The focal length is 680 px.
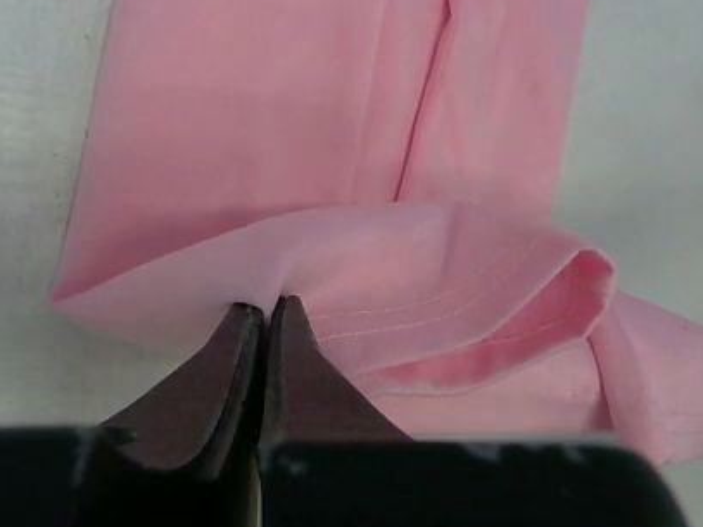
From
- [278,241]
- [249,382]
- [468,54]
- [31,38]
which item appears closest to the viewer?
[249,382]

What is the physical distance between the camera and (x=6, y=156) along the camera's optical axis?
213mm

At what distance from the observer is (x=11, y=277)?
0.220 meters

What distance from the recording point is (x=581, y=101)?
0.374 m

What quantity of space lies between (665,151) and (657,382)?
0.232 m

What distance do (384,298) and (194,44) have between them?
0.130 metres

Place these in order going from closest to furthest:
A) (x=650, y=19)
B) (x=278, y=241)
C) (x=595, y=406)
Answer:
(x=278, y=241), (x=595, y=406), (x=650, y=19)

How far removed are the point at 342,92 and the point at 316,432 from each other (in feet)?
0.738

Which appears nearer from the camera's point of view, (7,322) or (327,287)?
(327,287)

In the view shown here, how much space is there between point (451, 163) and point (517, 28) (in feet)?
0.260

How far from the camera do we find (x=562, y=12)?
1.165 ft

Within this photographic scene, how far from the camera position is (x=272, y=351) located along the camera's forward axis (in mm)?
109

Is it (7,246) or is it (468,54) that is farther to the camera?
(468,54)

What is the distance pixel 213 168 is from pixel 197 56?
4.2cm

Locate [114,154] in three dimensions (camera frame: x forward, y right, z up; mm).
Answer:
(233, -84, 38)

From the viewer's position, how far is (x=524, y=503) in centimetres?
3.2

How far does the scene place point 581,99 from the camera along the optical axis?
37.4 cm

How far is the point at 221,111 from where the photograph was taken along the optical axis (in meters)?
0.253

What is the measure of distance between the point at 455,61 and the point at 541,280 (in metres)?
0.155

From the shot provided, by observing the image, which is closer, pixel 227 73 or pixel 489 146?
pixel 227 73

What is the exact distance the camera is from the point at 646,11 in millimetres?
396

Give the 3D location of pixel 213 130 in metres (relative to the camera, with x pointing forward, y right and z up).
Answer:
(0.252, -0.052, 0.050)

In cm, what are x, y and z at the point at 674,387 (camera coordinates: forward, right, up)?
(24.3, 11.0, -4.2)
